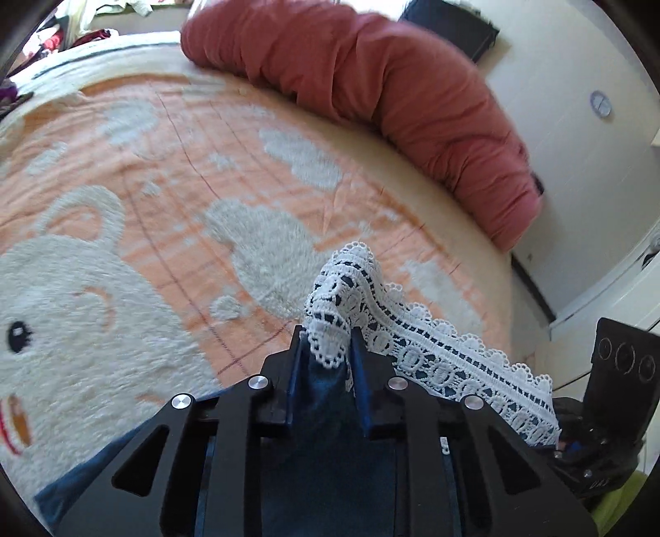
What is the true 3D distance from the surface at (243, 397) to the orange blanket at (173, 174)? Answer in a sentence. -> Measured point to point, the surface at (243, 397) and the orange blanket at (173, 174) are 241 millimeters apart.
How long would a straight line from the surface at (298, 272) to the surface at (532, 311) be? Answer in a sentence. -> The Euclidean distance from the surface at (298, 272) to the surface at (532, 311) measures 2846 millimeters.
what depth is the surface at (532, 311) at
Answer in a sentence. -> The surface at (532, 311) has a depth from the camera of 1999 millimeters.
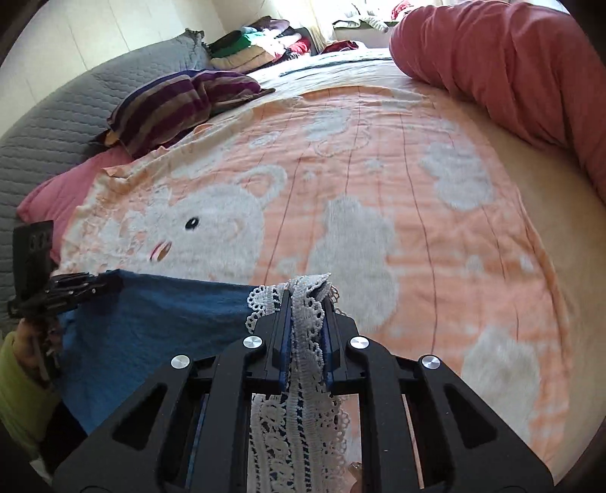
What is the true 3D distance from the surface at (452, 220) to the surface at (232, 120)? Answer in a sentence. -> Measured point to point, the surface at (452, 220) and the surface at (232, 120) are 542 millimeters apart.
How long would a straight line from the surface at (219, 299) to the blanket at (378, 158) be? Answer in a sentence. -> The Euclidean distance from the surface at (219, 299) to the blanket at (378, 158) measures 271 millimeters.
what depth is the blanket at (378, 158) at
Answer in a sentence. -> The blanket at (378, 158) has a depth from the camera of 302 millimeters.
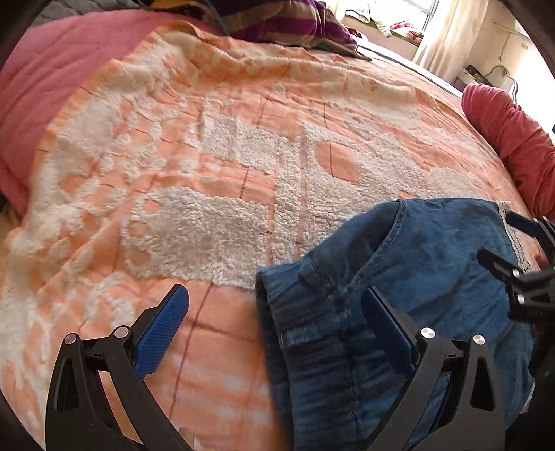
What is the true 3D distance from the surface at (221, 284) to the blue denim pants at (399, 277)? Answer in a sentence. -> Measured point to point, the surface at (221, 284) and the blue denim pants at (399, 277) are 115 millimeters apart.
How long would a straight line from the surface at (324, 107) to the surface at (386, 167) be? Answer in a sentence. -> The Euclidean distance from the surface at (324, 107) to the surface at (386, 167) measures 122 millimeters.
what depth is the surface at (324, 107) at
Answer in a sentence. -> The surface at (324, 107) has a depth from the camera of 257 millimeters.
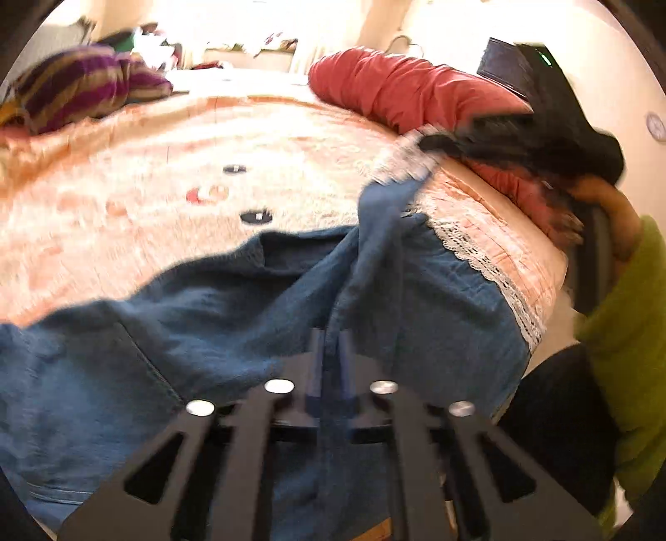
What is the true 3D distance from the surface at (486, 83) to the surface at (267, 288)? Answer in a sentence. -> Measured point to point, the surface at (486, 83) and the surface at (267, 288) are 788 millimeters apart.
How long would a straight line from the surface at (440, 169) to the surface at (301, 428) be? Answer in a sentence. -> The Euclidean distance from the surface at (440, 169) to the surface at (301, 428) measures 596 millimeters.
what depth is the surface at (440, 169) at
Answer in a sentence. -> The surface at (440, 169) has a depth from the camera of 517 millimeters.
